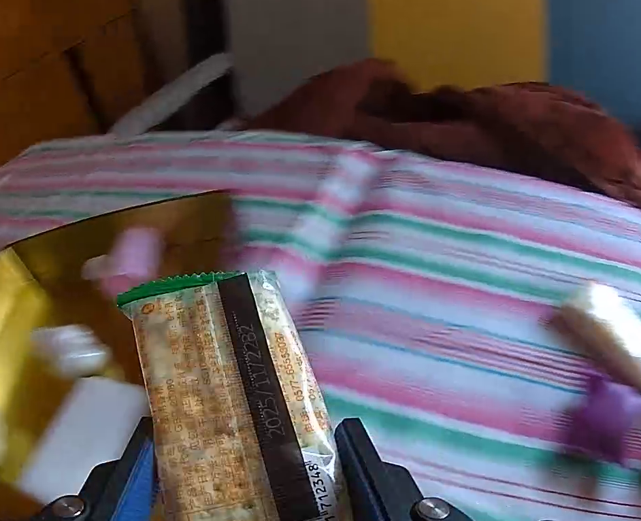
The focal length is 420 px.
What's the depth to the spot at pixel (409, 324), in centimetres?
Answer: 28.5 centimetres
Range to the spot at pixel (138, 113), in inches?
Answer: 30.1 inches
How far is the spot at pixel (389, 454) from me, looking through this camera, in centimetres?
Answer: 21.8 centimetres
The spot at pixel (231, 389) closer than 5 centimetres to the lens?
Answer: nope
